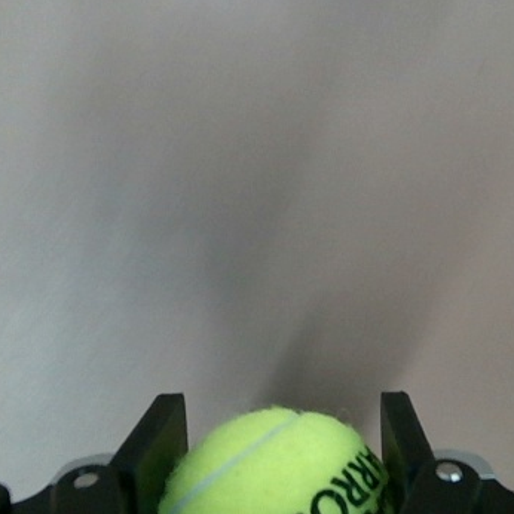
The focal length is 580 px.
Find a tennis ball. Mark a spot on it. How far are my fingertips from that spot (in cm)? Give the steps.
Where the fingertips would meet: at (281, 416), depth ≈ 16.4 cm
Tennis ball: at (281, 486), depth ≈ 11.3 cm
Ahead = object depth - fingertip depth = 11.3 - 16.4 = -5.1 cm
Right of the fingertips ≈ 0.3 cm
Down from the fingertips ≈ -0.5 cm
Distance = √(ahead² + right² + down²) = √((-5.1)² + 0.3² + (-0.5)²) = 5.1 cm
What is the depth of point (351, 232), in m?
0.330
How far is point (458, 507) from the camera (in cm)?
10.1
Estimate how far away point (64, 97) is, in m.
0.272
